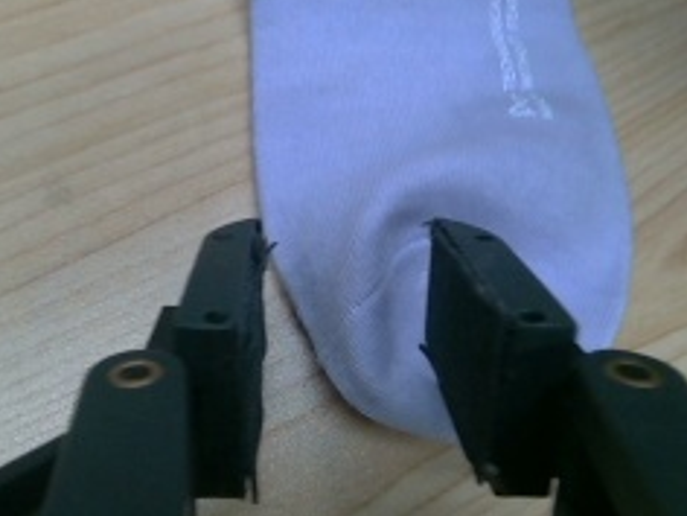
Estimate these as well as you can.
### Work out which of the spot at (478, 444) and the spot at (39, 316) is closer to the camera.
The spot at (478, 444).

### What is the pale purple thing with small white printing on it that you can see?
It looks like a sock.

### Find the distance between the sock located at (438, 135) and the camera. Give it in centimetres.
Approx. 12.4cm.

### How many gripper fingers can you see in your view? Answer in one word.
Two

### Between the spot at (170, 424) and the spot at (193, 240), what's closest to the camera?
The spot at (170, 424).

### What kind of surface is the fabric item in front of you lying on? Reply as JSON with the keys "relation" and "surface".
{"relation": "on", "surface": "wooden surface"}

